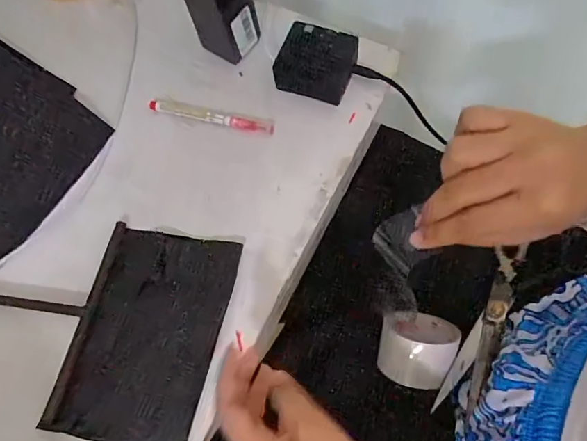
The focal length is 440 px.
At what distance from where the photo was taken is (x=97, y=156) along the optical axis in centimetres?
49.0

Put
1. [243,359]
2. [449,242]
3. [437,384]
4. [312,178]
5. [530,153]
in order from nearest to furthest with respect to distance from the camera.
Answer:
[530,153]
[449,242]
[243,359]
[437,384]
[312,178]

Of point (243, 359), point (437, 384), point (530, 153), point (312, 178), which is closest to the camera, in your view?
point (530, 153)

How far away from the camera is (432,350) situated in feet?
1.306

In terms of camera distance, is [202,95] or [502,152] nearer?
[502,152]

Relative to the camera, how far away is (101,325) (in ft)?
1.336

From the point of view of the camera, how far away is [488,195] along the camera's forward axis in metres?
0.238

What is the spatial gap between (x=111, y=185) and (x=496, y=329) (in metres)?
0.413

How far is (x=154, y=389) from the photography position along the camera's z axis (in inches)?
15.07

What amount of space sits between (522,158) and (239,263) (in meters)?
0.269

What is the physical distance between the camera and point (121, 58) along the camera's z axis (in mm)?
536

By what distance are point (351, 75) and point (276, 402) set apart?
0.349 meters

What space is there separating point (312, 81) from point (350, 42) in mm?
58

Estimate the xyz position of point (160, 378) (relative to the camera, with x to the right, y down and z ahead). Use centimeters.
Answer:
(-11.5, 13.8, 38.6)

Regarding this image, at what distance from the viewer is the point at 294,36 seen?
1.556 feet

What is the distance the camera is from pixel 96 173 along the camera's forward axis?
48.1cm

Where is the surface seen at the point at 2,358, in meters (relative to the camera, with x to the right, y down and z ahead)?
(-0.257, 0.123, 0.408)

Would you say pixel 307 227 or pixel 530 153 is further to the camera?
pixel 307 227

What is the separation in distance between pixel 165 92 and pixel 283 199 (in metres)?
0.192

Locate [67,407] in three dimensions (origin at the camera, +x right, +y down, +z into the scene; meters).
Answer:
(-0.189, 0.158, 0.380)

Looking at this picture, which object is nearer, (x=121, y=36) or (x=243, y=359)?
(x=243, y=359)

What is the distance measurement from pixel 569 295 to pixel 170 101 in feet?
1.525

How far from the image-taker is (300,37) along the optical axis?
47.6 cm
